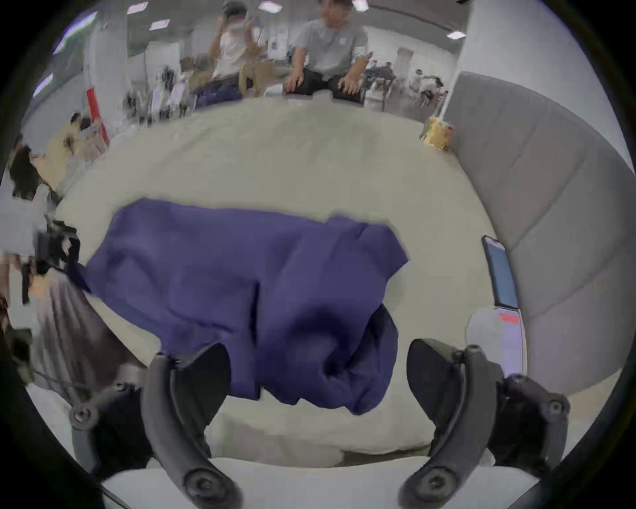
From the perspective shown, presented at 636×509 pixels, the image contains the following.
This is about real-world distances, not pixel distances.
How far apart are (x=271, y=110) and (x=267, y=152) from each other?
0.406 metres

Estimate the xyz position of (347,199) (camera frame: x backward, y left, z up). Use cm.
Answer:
(-31.4, -5.2, 9.6)

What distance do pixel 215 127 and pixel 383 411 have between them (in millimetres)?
830

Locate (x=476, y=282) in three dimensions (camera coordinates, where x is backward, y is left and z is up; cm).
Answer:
(-24.2, -26.6, -4.6)

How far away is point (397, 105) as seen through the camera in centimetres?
323.2

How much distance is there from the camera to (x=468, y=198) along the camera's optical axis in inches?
14.87

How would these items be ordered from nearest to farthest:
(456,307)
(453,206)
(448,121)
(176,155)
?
(456,307) → (453,206) → (176,155) → (448,121)

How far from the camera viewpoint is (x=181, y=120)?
620 millimetres

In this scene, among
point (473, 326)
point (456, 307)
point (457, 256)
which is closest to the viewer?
point (473, 326)

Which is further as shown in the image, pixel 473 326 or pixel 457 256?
pixel 457 256

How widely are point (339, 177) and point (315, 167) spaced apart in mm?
57

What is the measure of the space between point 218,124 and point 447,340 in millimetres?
850

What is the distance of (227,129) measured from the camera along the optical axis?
475mm

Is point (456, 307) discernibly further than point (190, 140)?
No

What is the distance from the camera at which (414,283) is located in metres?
0.236

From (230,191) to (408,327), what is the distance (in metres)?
0.357

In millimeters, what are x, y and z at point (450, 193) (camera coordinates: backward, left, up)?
(-374, -325, 153)

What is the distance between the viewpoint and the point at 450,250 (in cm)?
27.4

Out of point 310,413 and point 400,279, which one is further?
point 400,279

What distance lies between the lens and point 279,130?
1.534ft

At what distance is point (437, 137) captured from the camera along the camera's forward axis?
1.629 ft

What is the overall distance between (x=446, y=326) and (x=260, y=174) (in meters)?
0.404

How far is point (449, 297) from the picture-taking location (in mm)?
227
